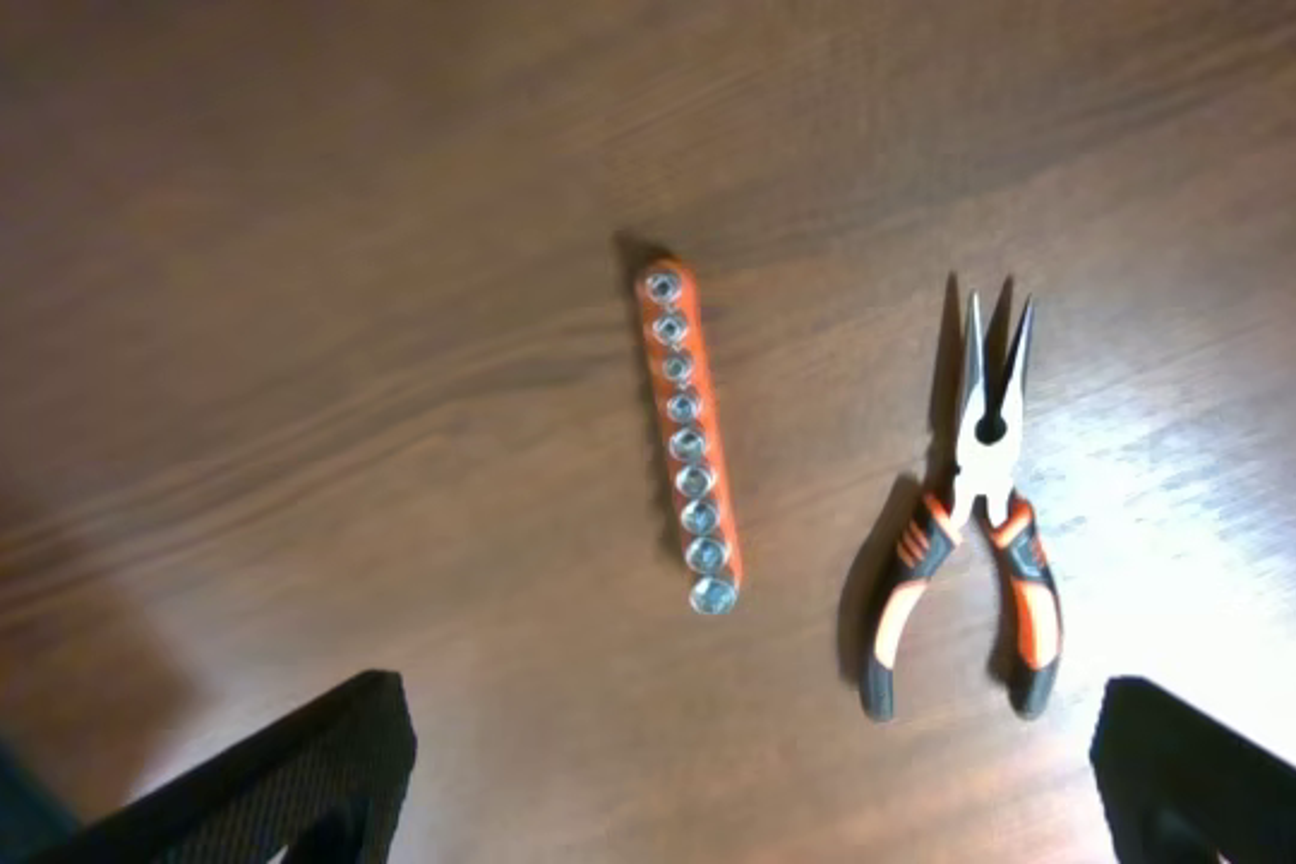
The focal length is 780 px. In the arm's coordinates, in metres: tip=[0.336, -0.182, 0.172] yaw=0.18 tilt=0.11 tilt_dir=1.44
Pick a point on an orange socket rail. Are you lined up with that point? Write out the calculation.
Orange socket rail: at (666, 284)
Where the gripper would land: (736, 366)
Error right in the image ≈ -0.022 m
Error up in the image ≈ 0.028 m
Image right, in the arm's axes = (cos(yaw), sin(yaw)) = (cos(0.18), sin(0.18)) = (0.984, 0.179)
Image up, in the arm's axes = (-sin(yaw), cos(yaw)) = (-0.179, 0.984)
Move = error right × image right + error up × image up = -0.022 × (0.984, 0.179) + 0.028 × (-0.179, 0.984) = (-0.027, 0.024) m
Goal = tip + move = (0.336, -0.182) + (-0.027, 0.024) = (0.309, -0.158) m
Length of the move = √((-0.027)² + 0.024²) = 0.036 m
Lined up (within 0.02 m)? 0.036 ≥ 0.02, so no
